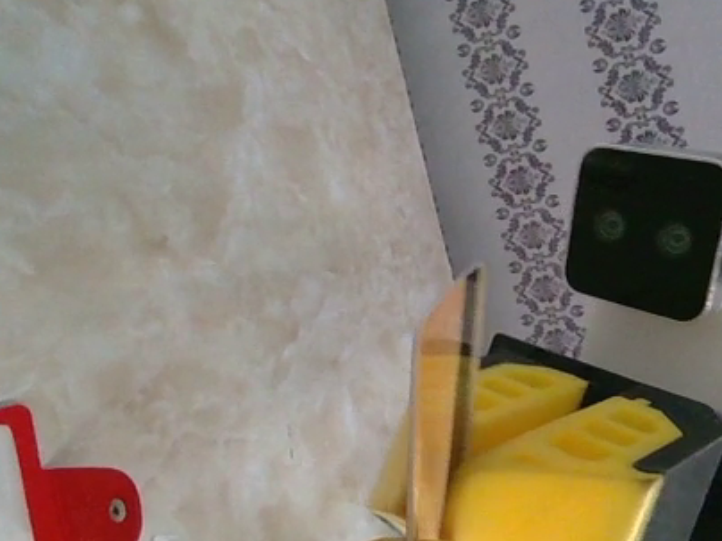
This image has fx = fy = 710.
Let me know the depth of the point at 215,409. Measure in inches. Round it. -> 16 inches.
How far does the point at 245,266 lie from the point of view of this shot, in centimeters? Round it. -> 44 centimeters.
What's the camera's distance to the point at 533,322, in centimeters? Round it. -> 76 centimeters.
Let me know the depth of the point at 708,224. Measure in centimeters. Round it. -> 17 centimeters.
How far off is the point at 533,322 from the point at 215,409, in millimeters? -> 451 millimeters.
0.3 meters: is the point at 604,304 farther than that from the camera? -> No.
